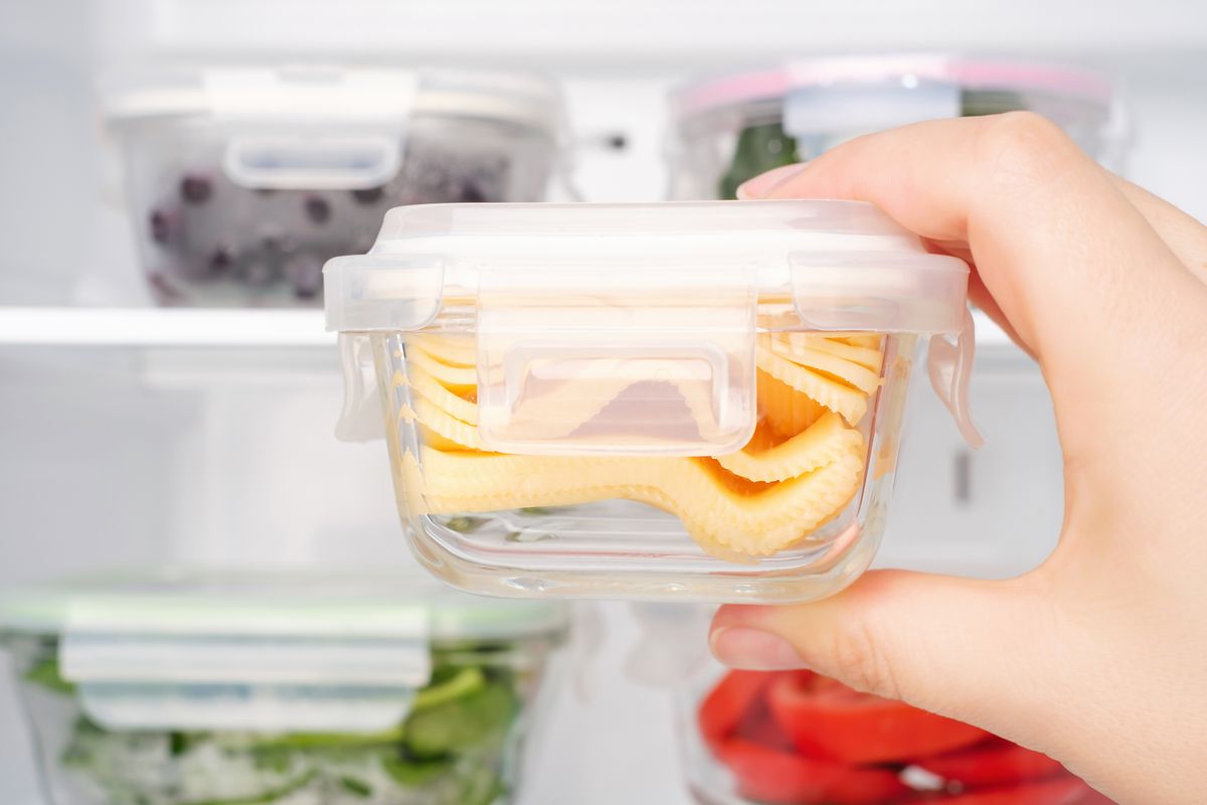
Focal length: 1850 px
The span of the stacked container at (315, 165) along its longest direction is 0.132 meters.
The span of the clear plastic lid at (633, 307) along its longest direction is 0.128 meters.
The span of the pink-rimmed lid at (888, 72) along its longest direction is 0.126 meters.
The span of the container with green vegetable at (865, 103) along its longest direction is 0.131 meters.
